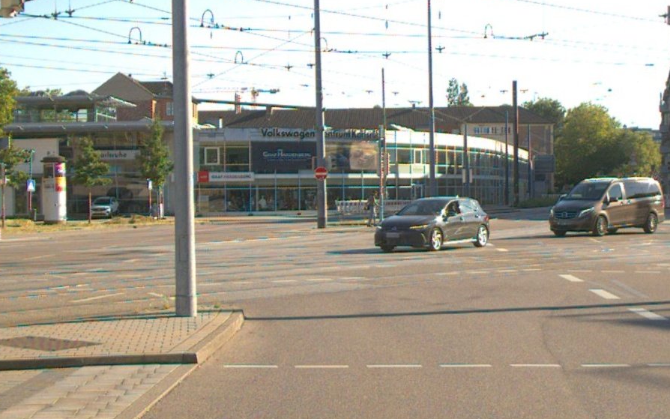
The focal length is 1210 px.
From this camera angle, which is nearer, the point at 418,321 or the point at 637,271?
the point at 418,321

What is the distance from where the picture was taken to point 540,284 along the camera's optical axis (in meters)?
21.1

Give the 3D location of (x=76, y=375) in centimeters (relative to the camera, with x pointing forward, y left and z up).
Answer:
(1075, 228, -139)

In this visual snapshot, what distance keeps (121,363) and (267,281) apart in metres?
11.1

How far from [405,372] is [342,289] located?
934 cm

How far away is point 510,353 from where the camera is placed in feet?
40.8

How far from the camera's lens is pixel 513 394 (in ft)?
32.6

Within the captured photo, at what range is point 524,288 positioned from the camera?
20403 mm

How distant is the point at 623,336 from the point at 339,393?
18.1 ft

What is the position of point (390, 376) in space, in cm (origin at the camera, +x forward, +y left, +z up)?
(1077, -50, -142)

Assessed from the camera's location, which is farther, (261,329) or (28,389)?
(261,329)

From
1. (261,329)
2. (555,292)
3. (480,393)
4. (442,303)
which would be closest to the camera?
(480,393)

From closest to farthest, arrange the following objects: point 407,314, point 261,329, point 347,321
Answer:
1. point 261,329
2. point 347,321
3. point 407,314

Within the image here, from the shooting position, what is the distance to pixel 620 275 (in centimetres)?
2321

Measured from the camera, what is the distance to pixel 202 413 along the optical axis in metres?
8.86

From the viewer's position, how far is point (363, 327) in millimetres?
14847

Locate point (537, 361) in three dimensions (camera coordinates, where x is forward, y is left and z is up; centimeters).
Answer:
(1188, -200, -143)

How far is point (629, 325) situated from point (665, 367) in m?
3.86

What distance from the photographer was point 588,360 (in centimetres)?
1192

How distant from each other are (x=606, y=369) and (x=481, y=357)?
4.34 feet

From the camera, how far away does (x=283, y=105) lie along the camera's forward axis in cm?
5665

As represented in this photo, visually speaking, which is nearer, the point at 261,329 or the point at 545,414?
the point at 545,414

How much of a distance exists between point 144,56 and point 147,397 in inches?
996
